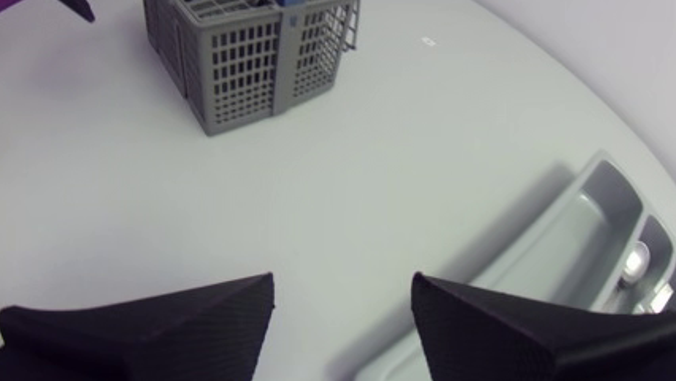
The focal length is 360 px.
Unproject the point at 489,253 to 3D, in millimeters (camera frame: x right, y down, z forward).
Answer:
(130, 54, 288)

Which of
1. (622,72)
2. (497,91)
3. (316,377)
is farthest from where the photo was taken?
(622,72)

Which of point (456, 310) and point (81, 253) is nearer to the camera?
point (456, 310)

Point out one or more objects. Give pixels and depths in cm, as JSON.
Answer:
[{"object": "organizer", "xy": [553, 278], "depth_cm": 28.2}, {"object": "basket", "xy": [253, 23], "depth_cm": 23.3}]

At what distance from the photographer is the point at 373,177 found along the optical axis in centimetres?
31.4

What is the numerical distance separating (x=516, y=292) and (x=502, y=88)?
0.297 meters

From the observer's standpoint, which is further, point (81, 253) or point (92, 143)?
point (92, 143)

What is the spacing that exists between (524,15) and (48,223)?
31.25 inches

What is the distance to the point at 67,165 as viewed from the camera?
261mm

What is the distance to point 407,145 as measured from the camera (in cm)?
34.5

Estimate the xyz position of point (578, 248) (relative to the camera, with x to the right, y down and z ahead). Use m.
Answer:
(0.246, 0.060, 0.308)

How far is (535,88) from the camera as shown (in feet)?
1.543

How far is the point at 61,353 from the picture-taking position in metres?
0.039

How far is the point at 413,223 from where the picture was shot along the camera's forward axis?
293 millimetres

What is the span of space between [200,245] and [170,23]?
0.193m

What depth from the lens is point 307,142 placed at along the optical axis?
324mm

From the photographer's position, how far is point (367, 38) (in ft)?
1.471

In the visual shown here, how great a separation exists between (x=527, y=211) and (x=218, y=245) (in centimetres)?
28.6
